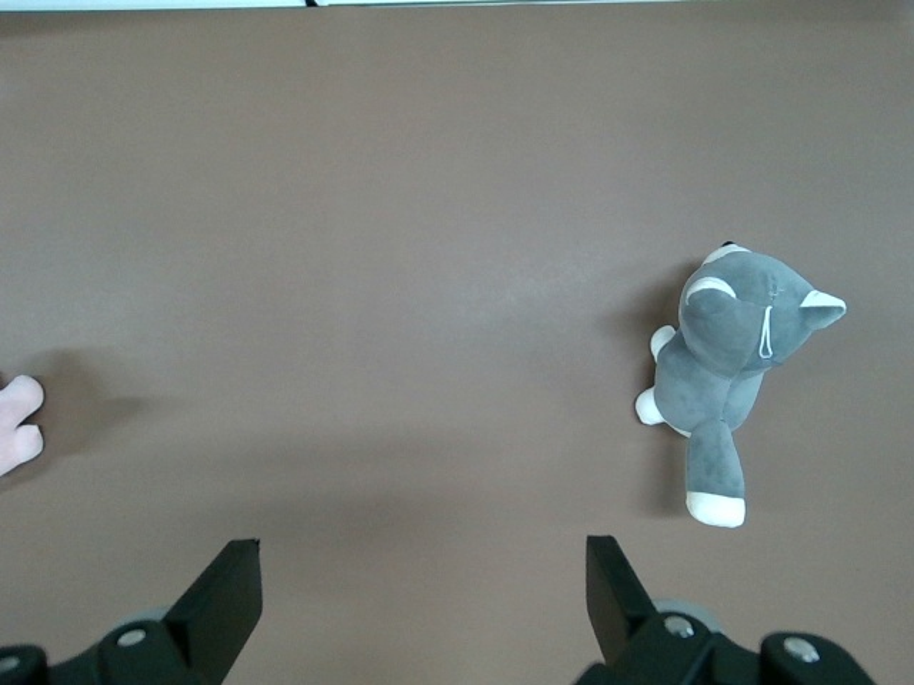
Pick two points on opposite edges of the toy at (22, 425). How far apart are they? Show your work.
True size ~ 9.4 cm
Edge pixels: (22, 376), (22, 463)
Size in the image = 463 - 376 = 87 px
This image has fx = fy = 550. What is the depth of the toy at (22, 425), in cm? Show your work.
Distance = focal length * true size / size in the image = 550 * 9.4 / 87 = 59.4 cm
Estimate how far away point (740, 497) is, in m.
0.51
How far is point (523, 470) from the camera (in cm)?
62.5
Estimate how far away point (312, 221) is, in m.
0.62
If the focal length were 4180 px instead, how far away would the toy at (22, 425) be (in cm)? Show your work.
Distance = focal length * true size / size in the image = 4180 * 9.4 / 87 = 451.6 cm
